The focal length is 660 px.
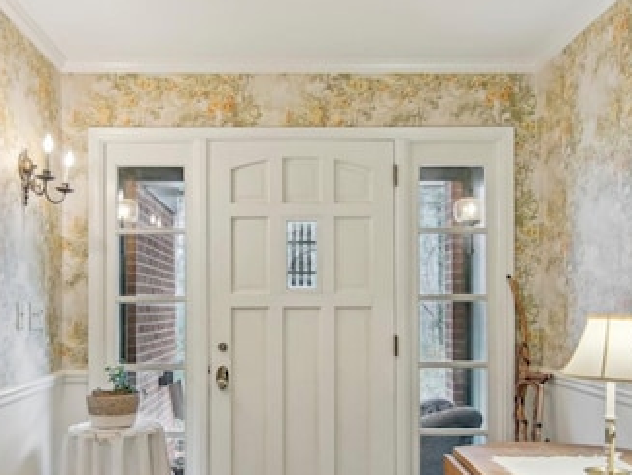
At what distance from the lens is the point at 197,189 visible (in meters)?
3.20

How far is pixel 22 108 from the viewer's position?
272cm

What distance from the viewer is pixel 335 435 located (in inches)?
124

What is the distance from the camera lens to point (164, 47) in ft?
10.1

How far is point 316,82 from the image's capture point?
3.30 m

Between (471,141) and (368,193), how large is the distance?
570 mm

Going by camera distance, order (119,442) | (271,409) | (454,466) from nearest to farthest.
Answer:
(454,466) → (119,442) → (271,409)

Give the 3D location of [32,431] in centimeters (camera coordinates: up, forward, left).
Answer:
(-81, 267, 119)

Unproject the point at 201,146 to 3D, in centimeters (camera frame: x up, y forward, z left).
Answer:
(44, 322, 56)

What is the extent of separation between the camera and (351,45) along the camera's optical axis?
3.07m

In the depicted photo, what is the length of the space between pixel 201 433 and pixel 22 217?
1.29m

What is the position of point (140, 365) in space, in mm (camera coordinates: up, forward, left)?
(-622, 3153, 855)

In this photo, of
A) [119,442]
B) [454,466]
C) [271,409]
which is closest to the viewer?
[454,466]

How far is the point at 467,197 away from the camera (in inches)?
130

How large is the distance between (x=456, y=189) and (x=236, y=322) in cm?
126

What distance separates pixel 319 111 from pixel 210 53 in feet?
1.93

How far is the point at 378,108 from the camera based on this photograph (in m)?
3.31

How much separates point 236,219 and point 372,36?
1.04 m

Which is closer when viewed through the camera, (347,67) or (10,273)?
(10,273)

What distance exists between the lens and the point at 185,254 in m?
3.19

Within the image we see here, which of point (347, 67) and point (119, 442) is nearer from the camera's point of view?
point (119, 442)

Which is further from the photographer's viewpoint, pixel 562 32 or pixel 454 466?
pixel 562 32

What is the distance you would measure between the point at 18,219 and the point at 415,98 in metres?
1.92
